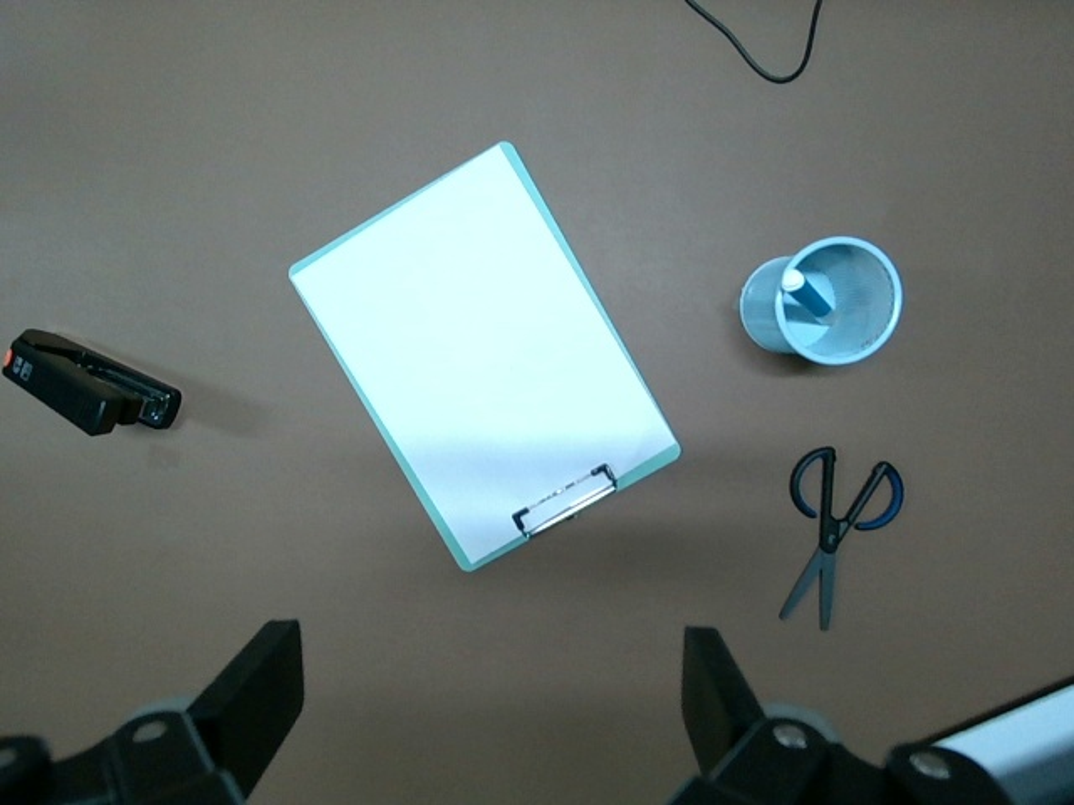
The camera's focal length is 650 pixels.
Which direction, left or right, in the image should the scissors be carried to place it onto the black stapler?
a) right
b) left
b) left

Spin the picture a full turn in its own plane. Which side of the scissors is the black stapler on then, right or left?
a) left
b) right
a) left

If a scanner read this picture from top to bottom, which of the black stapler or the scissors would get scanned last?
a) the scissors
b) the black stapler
a) the scissors

